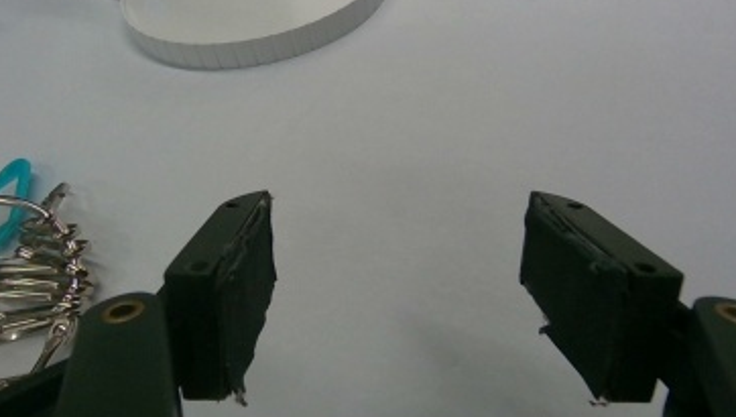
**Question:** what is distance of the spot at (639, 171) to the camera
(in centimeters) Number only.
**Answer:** 17.2

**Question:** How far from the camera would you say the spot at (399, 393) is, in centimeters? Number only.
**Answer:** 13.1

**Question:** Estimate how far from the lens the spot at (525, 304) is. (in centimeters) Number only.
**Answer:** 14.4

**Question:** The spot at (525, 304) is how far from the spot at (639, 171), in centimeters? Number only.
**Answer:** 7.6

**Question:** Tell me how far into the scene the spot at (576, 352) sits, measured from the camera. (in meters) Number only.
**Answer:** 0.080

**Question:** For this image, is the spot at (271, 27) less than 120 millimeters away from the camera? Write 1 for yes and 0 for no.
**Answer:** 0

